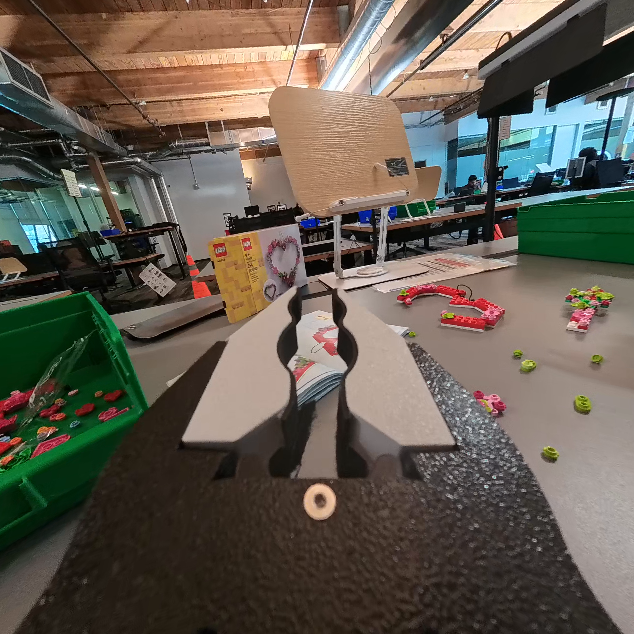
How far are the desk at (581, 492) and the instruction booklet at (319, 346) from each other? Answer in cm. 23.5 cm
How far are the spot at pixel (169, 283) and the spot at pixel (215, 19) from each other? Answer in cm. 341.8 cm
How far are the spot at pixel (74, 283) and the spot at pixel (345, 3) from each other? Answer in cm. 514.5 cm
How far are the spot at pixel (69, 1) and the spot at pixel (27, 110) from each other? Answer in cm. 131.4 cm
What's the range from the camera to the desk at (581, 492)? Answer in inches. 5.7 in
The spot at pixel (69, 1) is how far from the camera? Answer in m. 2.911 m
